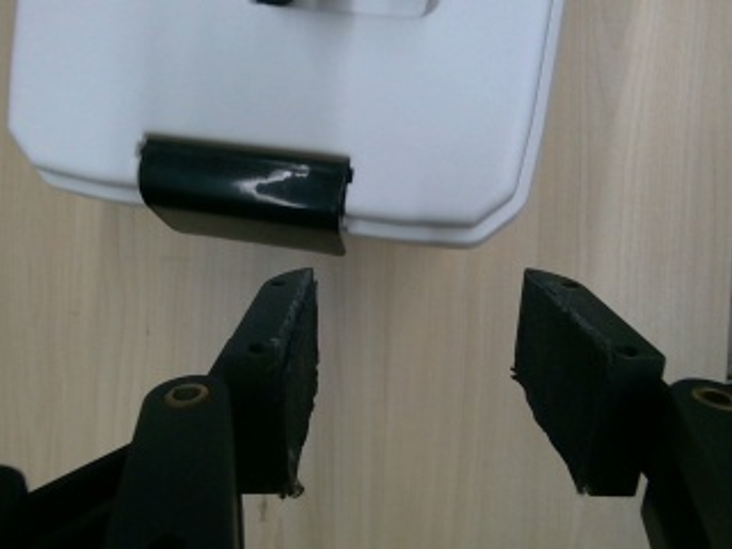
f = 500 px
How far away does pixel column 520, row 163 sit from the point where this was shot? Use centimetres.
14.8 centimetres.
I'd like the distance from the camera to pixel column 81, row 88. Use centimetres.
Its depth is about 16.3 centimetres.
i need the depth for pixel column 74, row 94
Use centimetres.
Roughly 16.3 centimetres.
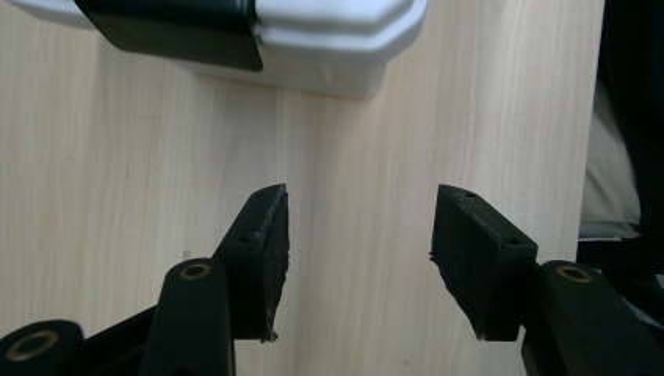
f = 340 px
How far away does pixel column 270, row 19 sit from the point where this was shot? Use centimetres.
11.3 centimetres.
I'd like the distance from the camera to pixel column 431, row 220. Use centimetres.
Its depth is about 24.7 centimetres.
i need the depth for pixel column 324, row 148
Use centimetres.
Roughly 25.4 centimetres.
